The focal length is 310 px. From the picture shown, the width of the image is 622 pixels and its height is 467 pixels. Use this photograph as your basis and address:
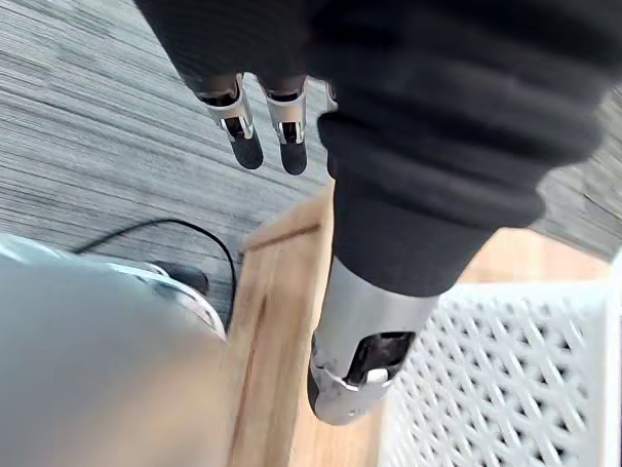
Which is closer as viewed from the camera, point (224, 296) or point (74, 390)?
point (74, 390)

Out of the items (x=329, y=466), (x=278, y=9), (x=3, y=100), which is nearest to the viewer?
(x=278, y=9)

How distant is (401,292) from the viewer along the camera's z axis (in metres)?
0.06

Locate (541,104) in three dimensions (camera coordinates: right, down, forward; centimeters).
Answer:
(3.2, -1.8, 4.2)

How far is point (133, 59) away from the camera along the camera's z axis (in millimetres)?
577

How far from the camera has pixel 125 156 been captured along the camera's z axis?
1.813 ft

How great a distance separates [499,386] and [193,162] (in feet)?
1.92

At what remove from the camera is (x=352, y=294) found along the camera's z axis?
0.07 metres

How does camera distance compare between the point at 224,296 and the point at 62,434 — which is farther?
the point at 224,296

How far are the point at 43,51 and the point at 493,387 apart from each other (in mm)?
753

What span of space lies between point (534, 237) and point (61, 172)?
0.65 metres

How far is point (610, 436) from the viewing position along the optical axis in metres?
0.10

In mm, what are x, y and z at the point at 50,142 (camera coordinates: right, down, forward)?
(-420, -147, 518)

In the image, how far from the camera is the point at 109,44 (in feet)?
1.86

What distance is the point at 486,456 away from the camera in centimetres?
13.2

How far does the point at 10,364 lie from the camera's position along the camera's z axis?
115 mm

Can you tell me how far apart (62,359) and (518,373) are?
0.19 meters
